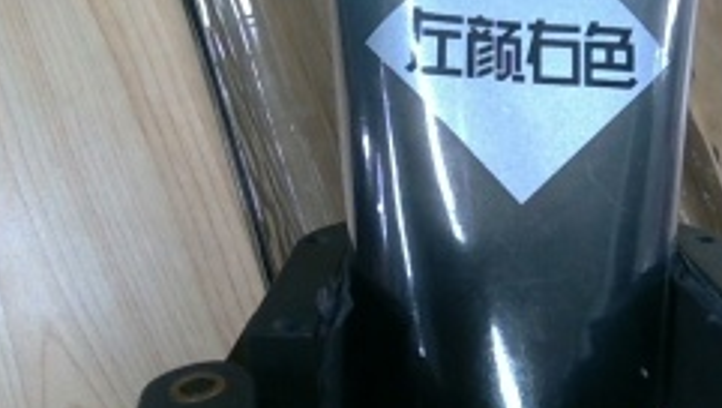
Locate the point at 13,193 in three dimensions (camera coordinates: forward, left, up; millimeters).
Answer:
(257, 126, 3)

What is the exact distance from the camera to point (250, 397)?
0.065 m

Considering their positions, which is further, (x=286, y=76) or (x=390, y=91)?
(x=286, y=76)

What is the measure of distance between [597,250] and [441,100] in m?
0.025

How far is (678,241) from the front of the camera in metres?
0.088

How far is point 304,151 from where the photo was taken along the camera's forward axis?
0.245 metres

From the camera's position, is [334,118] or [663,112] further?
[334,118]

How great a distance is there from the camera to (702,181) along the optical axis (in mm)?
224

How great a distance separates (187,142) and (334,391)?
0.631 feet

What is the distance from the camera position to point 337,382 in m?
0.076

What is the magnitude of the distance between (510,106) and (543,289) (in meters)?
0.021

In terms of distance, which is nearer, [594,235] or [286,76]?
[594,235]

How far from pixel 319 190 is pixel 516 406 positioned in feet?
0.569

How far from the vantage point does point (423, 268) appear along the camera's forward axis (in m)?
0.076

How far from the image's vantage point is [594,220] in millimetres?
72

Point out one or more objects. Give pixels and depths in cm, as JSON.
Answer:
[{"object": "glossy dark tube", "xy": [510, 175], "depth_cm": 7.2}]

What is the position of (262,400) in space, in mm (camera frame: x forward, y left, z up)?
(72, 10, -21)

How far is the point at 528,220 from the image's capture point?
72mm
